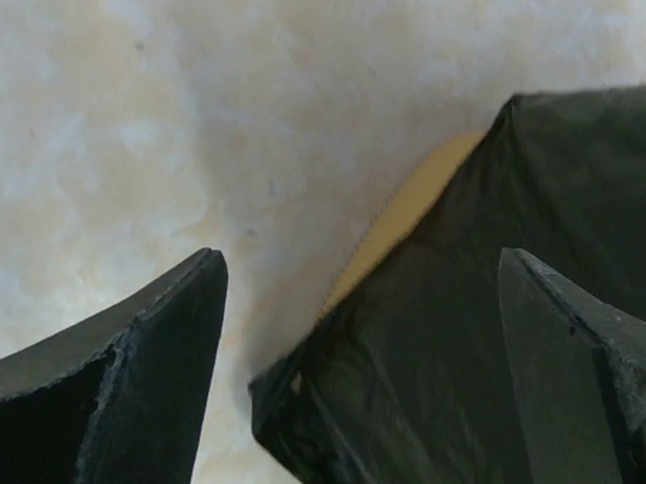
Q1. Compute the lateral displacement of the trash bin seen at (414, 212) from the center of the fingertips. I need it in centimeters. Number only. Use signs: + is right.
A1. 3.1

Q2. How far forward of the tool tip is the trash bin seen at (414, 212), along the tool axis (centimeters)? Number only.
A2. 14.1

